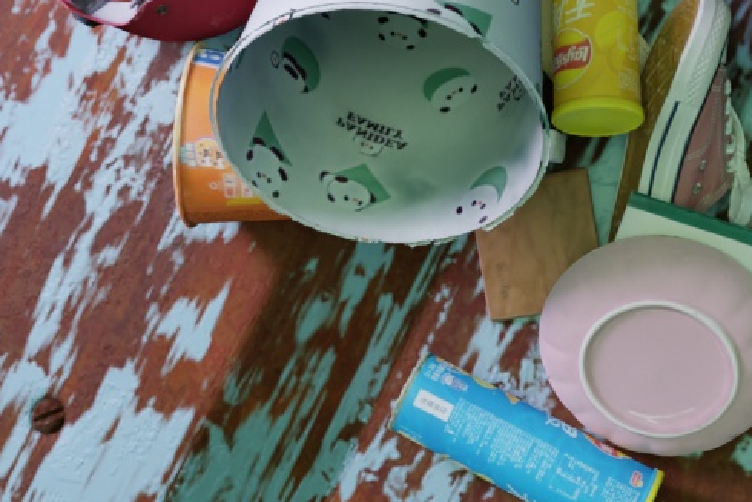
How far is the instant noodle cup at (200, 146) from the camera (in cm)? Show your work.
Opposite edges: (197, 43), (260, 222)
Real span ≈ 15.2 cm
Span in pixels = √((260 - 197)² + (222 - 43)²) = 190 px
Focal length ≈ 1410 px
Distance from the camera = focal length × real span / span in pixels = 1410 × 15.2 / 190 = 112.8 cm
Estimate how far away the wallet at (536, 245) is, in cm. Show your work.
Opposite edges: (585, 169), (492, 320)
Real span ≈ 14.5 cm
Span in pixels = √((585 - 492)² + (320 - 169)²) = 177 px
Distance from the camera = focal length × real span / span in pixels = 1410 × 14.5 / 177 = 115.5 cm
